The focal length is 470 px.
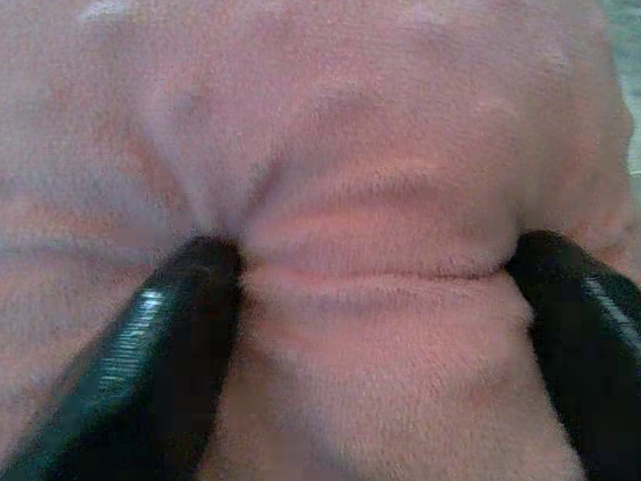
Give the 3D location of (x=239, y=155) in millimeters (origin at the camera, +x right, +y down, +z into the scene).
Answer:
(-15, -15, 84)

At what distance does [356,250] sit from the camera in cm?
8.0

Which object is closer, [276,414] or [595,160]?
[276,414]

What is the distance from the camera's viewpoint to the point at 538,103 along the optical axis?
3.36 inches

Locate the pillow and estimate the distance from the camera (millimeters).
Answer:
[363, 123], 78 millimeters

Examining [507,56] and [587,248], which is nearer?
[507,56]

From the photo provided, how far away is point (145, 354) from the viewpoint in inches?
2.51

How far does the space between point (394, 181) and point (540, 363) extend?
4.1cm

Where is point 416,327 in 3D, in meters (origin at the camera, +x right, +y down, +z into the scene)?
(0.015, 0.014, 0.074)

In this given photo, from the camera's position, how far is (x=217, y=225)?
9.1 cm

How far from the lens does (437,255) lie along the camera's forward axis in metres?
0.078

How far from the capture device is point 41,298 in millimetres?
88

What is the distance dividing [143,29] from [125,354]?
0.183ft

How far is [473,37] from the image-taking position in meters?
0.080

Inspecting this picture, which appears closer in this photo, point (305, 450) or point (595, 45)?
point (305, 450)

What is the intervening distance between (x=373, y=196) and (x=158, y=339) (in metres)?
0.039

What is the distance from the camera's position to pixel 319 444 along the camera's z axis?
73 mm
